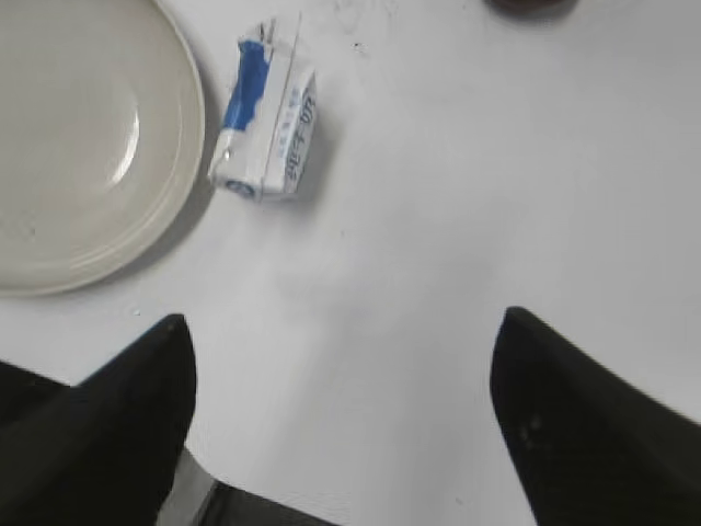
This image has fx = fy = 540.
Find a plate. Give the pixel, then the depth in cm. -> (176, 186), 32.7 cm
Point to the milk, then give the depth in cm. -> (265, 123), 24.3 cm
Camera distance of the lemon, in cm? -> The camera can't see the lemon from here.
